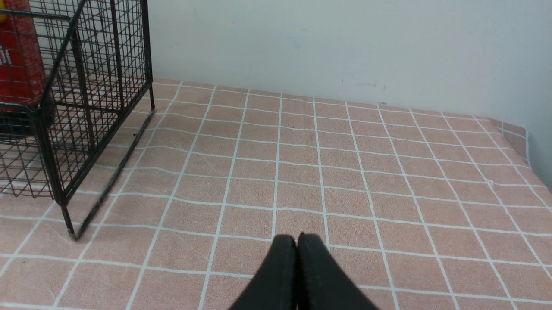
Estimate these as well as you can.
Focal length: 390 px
1. Estimate how far from the lens the surface at x=319, y=230 is.
Somewhere near 35.5 cm.
2. what is distance of the surface at x=324, y=159 to the camera
The camera is 45.6 cm from the surface at x=324, y=159.
3. Depth estimate for the surface at x=187, y=165, please.
Estimated at 41.4 cm.
4. How far back from the lens is the surface at x=182, y=285?
The surface at x=182, y=285 sits about 28.9 cm away.
5. The surface at x=515, y=161 closer than the surface at x=356, y=174?
No.
